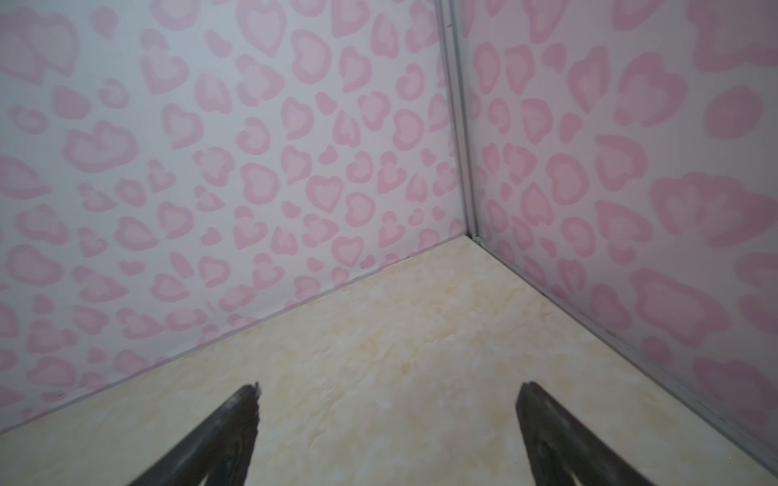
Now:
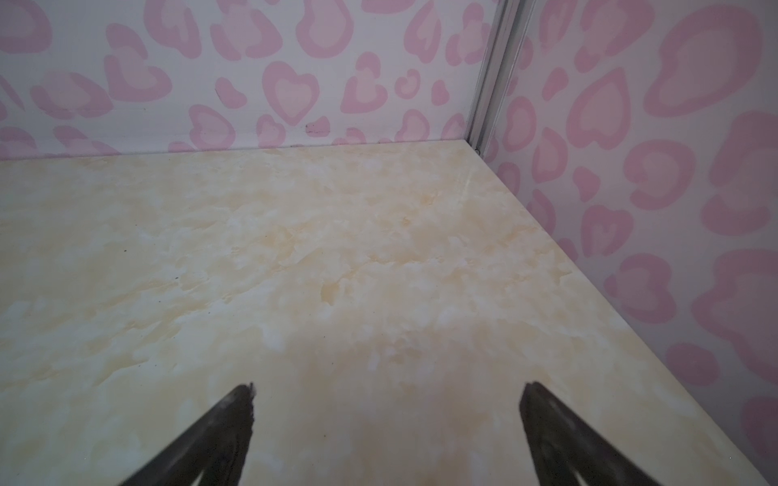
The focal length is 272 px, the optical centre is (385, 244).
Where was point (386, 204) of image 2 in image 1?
[424, 302]
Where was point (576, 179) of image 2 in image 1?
[543, 244]
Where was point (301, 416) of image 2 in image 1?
[410, 438]
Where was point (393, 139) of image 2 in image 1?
[416, 250]
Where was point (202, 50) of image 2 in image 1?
[298, 248]
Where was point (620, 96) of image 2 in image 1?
[540, 196]
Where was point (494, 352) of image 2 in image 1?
[509, 377]
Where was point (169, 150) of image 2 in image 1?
[285, 308]
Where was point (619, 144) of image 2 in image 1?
[553, 221]
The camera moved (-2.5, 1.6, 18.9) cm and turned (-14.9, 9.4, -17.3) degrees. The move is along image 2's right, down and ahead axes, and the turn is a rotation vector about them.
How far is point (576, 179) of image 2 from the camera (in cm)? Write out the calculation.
Same point in image 1: (543, 244)
Lens distortion: small
Corrected for the turn = (543, 244) rotated by (14.9, -9.4, 17.3) degrees = (494, 214)
Shift in x = 494 - 576 = -82 px
Pixels from centre = 494 - 385 = 109 px
Depth = (focal length * move right - pixels from centre * move ahead) / shift = (272 * (-2.5) - 109 * 18.9) / (-82) = (-680 - 2060.1) / (-82) = -2740.1 / (-82) = 33.4 cm
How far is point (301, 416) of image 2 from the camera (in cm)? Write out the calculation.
Same point in image 1: (410, 438)
Lens distortion: small, but non-square pixels can throw off triangulation
Estimated depth ≈ 16.6 cm
